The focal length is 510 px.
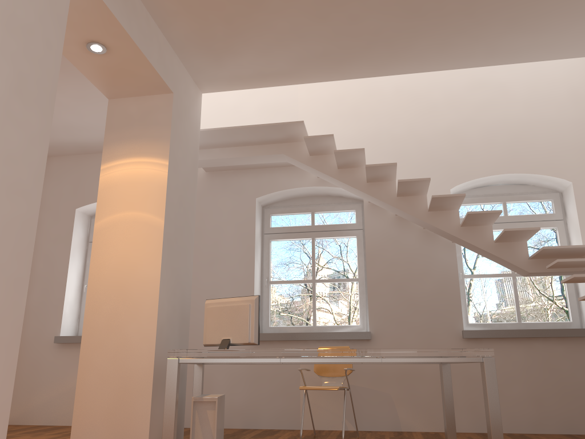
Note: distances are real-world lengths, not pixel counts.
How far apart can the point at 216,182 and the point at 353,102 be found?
6.52 ft

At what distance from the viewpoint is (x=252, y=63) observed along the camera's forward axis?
4.80 m

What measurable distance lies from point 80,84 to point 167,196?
5.94ft

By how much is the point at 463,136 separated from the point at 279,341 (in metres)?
3.20

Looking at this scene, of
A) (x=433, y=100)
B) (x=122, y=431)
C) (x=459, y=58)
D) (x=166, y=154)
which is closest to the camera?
(x=122, y=431)

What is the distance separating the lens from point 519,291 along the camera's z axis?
7367mm

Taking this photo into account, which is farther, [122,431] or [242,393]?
[242,393]

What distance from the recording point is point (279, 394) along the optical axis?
5512 mm

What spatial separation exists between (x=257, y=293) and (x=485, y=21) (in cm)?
372

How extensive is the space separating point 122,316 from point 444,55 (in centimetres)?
363

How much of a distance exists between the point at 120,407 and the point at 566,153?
5238 mm

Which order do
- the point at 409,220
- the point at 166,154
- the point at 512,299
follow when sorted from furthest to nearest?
the point at 512,299, the point at 409,220, the point at 166,154

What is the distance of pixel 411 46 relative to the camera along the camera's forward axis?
454 centimetres

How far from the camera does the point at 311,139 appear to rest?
510 centimetres

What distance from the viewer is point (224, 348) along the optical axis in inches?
151

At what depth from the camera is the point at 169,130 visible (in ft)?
14.6

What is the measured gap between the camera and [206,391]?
565 centimetres

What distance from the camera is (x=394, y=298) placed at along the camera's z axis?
559 cm

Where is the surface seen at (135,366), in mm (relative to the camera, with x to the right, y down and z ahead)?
(-1212, 1132, 3900)

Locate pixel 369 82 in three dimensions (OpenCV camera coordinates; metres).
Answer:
(0.97, -1.72, 6.38)

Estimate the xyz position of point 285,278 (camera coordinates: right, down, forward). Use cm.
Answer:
(-10, 93, 802)

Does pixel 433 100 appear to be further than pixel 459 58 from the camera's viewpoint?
Yes

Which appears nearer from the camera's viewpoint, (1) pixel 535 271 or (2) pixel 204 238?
(1) pixel 535 271
